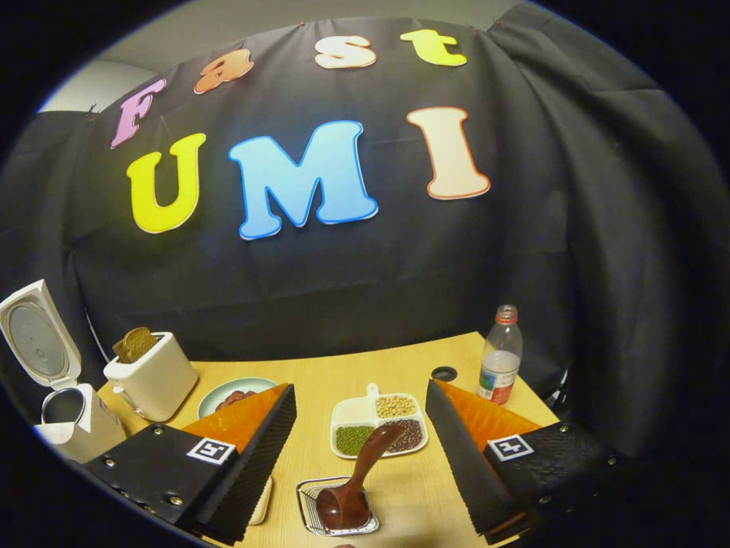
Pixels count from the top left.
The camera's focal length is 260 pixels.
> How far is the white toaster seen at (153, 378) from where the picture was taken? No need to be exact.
About 0.35 m
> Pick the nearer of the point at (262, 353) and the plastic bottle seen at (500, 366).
The plastic bottle seen at (500, 366)
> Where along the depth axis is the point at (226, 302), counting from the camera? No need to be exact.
About 0.60 m
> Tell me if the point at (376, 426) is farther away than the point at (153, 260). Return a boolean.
False
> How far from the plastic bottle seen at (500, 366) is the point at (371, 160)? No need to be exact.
About 0.53 m
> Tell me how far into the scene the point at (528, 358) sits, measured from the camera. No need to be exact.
About 0.58 m
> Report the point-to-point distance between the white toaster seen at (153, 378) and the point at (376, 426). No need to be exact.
About 0.46 m
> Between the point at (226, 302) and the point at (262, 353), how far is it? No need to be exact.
About 0.18 m
